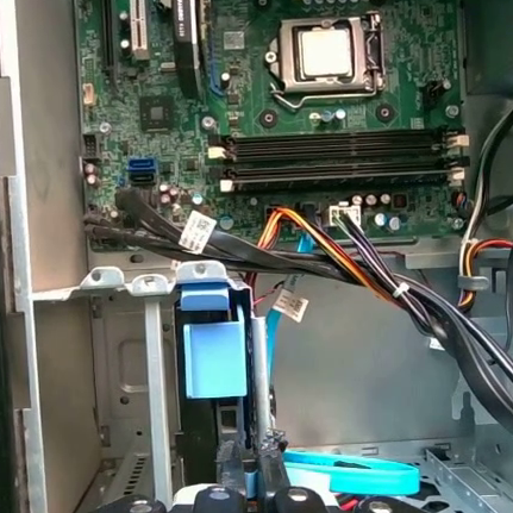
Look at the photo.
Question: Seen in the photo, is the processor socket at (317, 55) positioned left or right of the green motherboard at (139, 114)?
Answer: right

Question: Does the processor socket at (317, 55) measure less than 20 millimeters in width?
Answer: no

